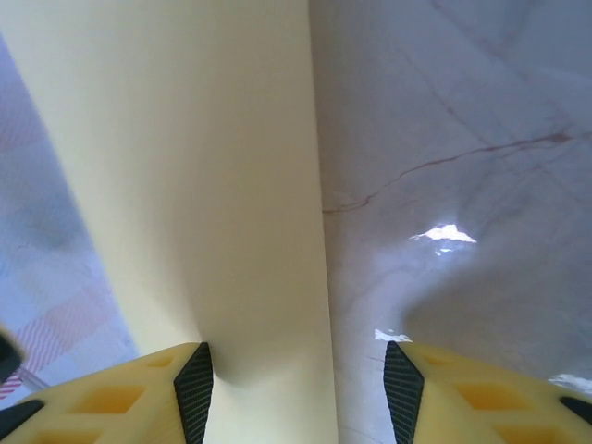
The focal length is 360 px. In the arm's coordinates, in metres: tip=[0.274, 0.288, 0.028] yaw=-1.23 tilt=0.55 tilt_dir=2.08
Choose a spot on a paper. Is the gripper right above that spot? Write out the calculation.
Paper: pixel (203, 185)
Going straight down, the gripper lands at: (329, 314)
Gap right in the image ≈ -0.039 m
Gap up in the image ≈ 0.035 m
Image right, in the arm's axes = (cos(yaw), sin(yaw)) = (cos(-1.23), sin(-1.23)) = (0.334, -0.942)
Image up, in the arm's axes = (-sin(yaw), cos(yaw)) = (0.942, 0.334)
Move = gap right · image right + gap up · image up = -0.039 · (0.334, -0.942) + 0.035 · (0.942, 0.334) = (0.020, 0.048) m
New position = tip + move = (0.274, 0.288) + (0.020, 0.048) = (0.294, 0.336) m
Length of the move = √(0.020² + 0.048²) = 0.052 m
Lined up (within 0.02 m)? 0.052 ≥ 0.02, so no
